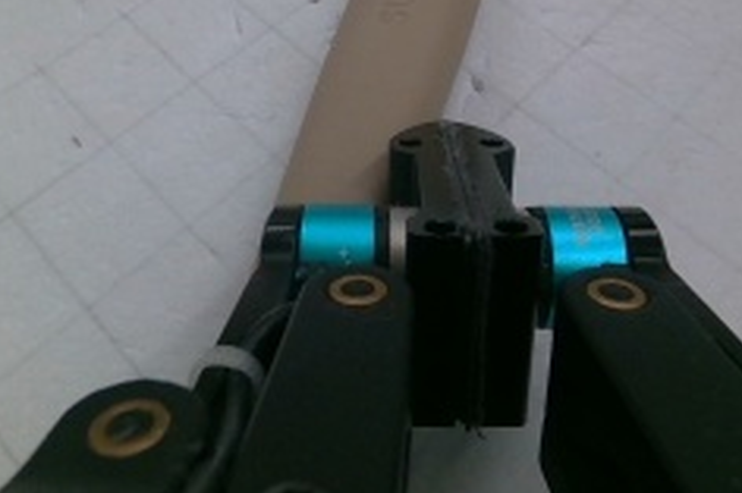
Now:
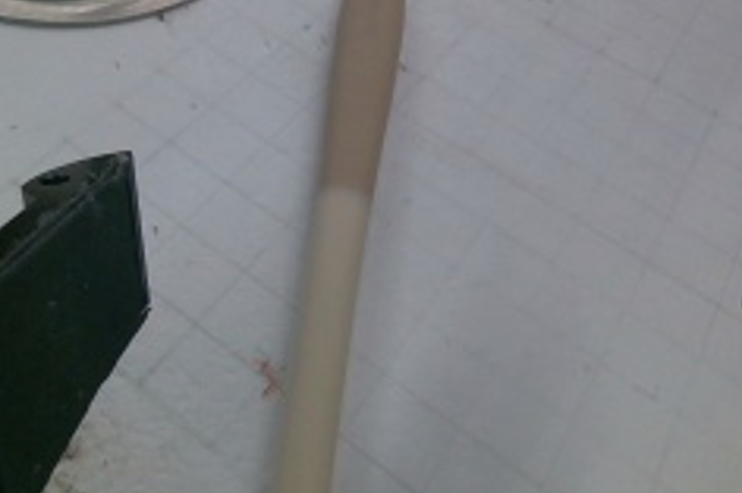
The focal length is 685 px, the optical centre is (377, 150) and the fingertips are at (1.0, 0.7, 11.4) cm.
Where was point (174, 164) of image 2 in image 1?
[5, 261]
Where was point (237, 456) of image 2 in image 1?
out of view
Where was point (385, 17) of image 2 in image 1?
out of view
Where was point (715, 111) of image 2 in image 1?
out of view
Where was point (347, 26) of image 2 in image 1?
out of view
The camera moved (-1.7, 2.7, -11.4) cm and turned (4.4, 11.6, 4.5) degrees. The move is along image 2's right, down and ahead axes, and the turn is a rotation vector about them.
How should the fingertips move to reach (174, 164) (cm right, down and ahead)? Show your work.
Same point in image 1: (5, 261)
Lens distortion: small
Corrected for the turn = (5, 261) rotated by (-4.4, -11.6, -4.5) degrees = (-195, 377)
Disparity in x = -195 - 174 = -369 px
Pixels from centre = -195 - 377 = -572 px
Depth = (focal length * move right - pixels from centre * move ahead) / disparity = (685 * (-1.7) - (-572) * (-11.4)) / (-369) = (-1164.5 - 6520.8) / (-369) = -7685.3 / (-369) = 20.8 cm
Right of the camera = (x - centre x) * depth / focal length = (174 - 377) * 20.8 / 685 = -6.2 cm
Down from the camera = (y - centre y) * depth / focal length = (164 - 150) * 20.8 / 685 = 0.4 cm
Offset = (right, down, depth) - fingertips = (-6.2, 0.4, 20.8) - (1.0, 0.7, 11.4) = (-7.2, -0.3, 9.4) cm
Between the fingers? no
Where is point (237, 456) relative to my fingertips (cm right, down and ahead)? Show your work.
Same point in image 1: out of view, so can't triangulate
Depth by eye: about 16.1 cm
Right of the camera = (x - centre x) * depth / focal length = (237 - 377) * 16.1 / 685 = -3.3 cm
Down from the camera = (y - centre y) * depth / focal length = (456 - 150) * 16.1 / 685 = 7.2 cm
Offset = (right, down, depth) - fingertips = (-3.3, 7.2, 16.1) - (1.0, 0.7, 11.4) = (-4.3, 6.5, 4.7) cm
Between the fingers? no
